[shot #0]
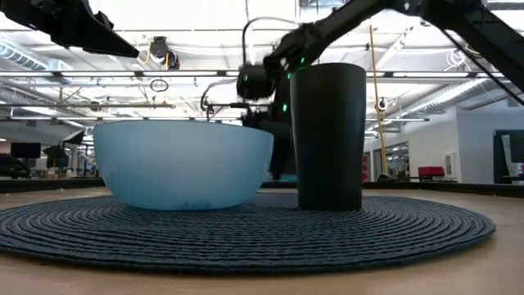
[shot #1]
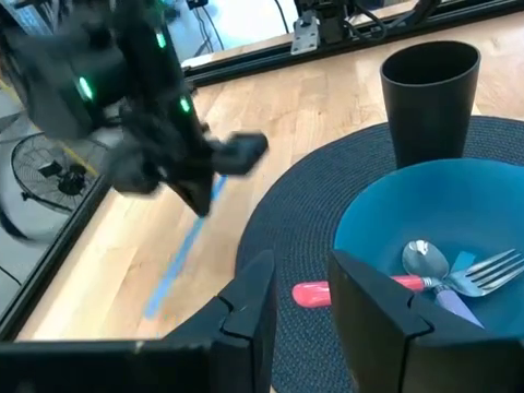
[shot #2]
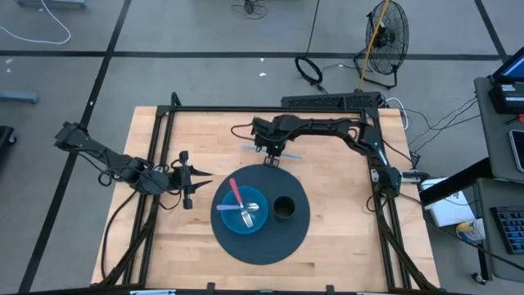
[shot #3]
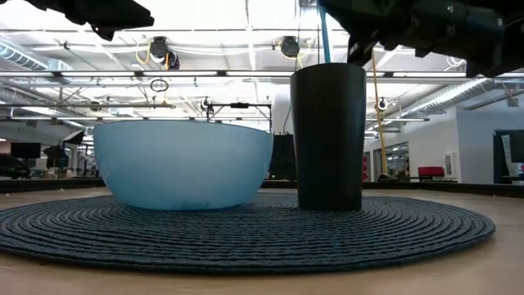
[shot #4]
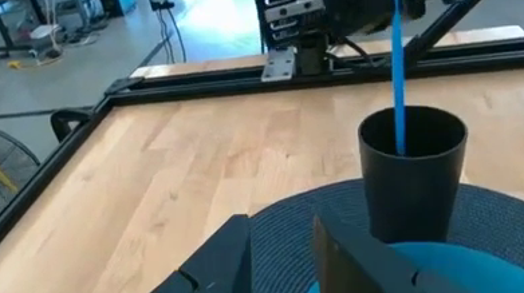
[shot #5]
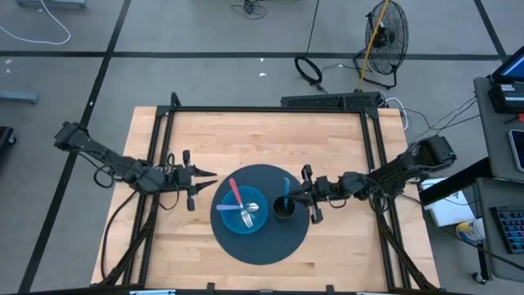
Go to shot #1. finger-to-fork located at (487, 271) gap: 233 mm
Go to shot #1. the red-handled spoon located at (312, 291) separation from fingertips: 120 mm
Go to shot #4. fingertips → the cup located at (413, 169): 215 mm
